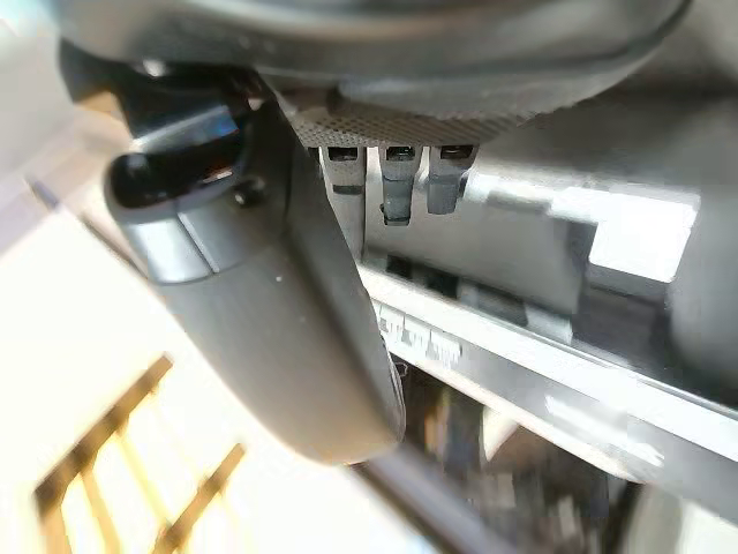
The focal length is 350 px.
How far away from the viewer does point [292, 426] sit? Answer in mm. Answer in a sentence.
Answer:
Measured from the camera, point [292, 426] is 82 mm away.
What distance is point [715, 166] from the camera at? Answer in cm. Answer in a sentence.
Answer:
Point [715, 166] sits 18.8 cm from the camera.
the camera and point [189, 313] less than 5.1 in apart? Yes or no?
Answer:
yes
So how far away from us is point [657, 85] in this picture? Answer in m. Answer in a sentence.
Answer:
The camera sees point [657, 85] at a depth of 0.188 m.
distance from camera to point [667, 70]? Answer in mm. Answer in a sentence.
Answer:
Looking through the camera, point [667, 70] is about 181 mm away.
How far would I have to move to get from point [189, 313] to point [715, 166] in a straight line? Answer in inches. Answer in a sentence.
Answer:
distance from point [189, 313] to point [715, 166] is roughly 10.5 in
